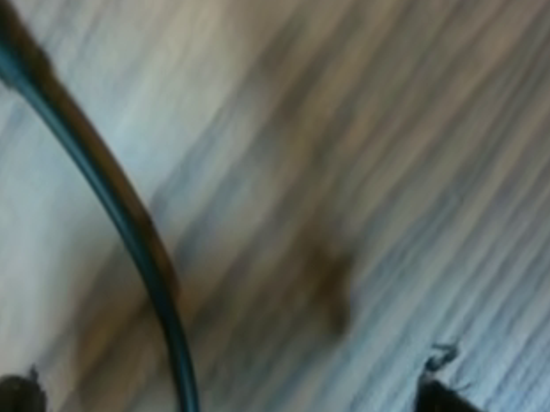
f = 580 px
Looking through the camera, the spot at (x=243, y=211) is about 11 centimetres away.
The 3D distance between the spot at (x=243, y=328) and the spot at (x=503, y=126) comes to 6 centimetres.
From where the picture was taken, the spot at (x=503, y=126) is about 11 centimetres away.
The z-distance from the camera to the spot at (x=243, y=328) is 12 centimetres.
Going straight from the spot at (x=61, y=69) to the spot at (x=92, y=331) covers 5 centimetres.
The spot at (x=92, y=331) sits 11 centimetres from the camera.
